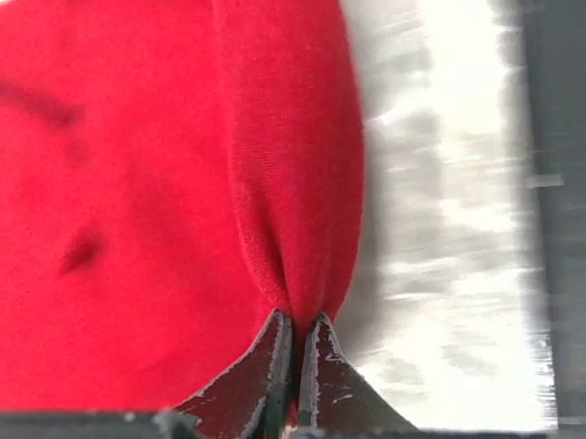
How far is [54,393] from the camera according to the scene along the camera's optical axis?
0.27 meters

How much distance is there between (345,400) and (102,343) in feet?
0.69

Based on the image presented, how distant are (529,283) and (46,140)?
0.25m

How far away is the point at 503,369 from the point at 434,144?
10.6cm

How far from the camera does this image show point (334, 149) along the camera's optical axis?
0.544 ft

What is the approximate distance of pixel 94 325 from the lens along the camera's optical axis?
0.879 ft

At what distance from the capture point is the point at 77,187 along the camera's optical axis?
279 mm

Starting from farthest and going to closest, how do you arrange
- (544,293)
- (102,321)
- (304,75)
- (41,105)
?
(41,105) > (102,321) > (544,293) > (304,75)

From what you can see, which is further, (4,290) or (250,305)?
(4,290)

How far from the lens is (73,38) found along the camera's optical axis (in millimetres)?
294

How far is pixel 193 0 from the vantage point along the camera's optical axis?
277 mm

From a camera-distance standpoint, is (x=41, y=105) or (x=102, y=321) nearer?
(x=102, y=321)

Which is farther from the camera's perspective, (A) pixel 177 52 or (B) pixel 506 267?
(A) pixel 177 52

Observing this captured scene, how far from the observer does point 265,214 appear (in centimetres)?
15.8

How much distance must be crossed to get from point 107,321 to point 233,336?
6.7 cm

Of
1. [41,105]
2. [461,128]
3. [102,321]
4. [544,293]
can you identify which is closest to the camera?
[544,293]

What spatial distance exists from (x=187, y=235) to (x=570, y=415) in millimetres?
190

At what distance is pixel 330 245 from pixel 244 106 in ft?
0.17

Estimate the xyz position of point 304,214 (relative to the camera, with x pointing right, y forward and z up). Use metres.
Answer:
(0.004, 0.154, 0.001)

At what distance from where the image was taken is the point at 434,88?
0.25 metres

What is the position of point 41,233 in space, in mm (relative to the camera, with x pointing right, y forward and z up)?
(-130, 283, -8)

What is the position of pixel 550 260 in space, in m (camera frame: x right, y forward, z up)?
(0.111, 0.222, -0.018)

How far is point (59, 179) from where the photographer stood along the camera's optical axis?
28.4cm
